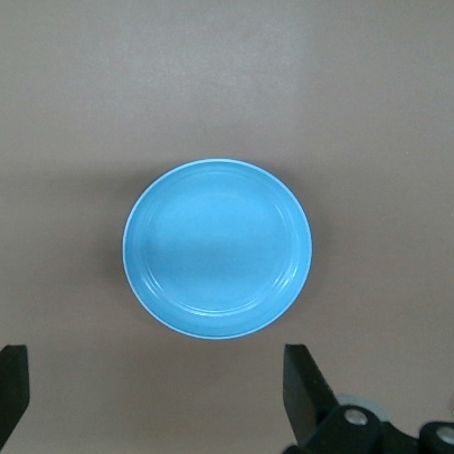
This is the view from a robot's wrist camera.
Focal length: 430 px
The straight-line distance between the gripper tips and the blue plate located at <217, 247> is 312mm.
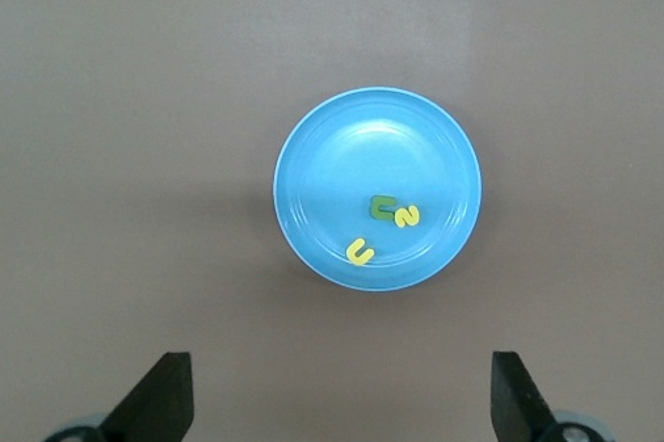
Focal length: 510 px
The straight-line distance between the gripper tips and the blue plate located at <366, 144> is 345mm.
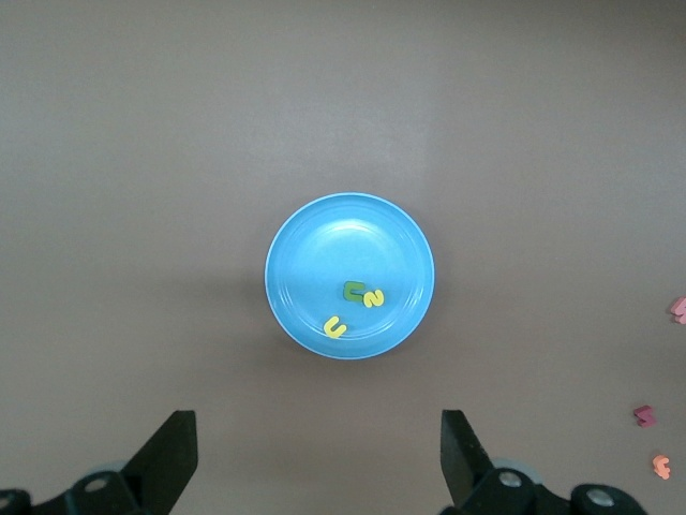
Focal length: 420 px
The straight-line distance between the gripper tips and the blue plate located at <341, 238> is 346mm.
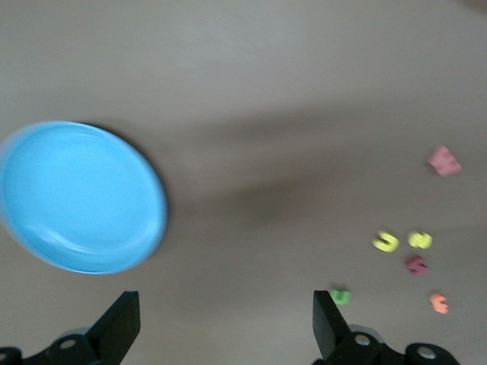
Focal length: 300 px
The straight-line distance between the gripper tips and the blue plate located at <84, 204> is 291mm.
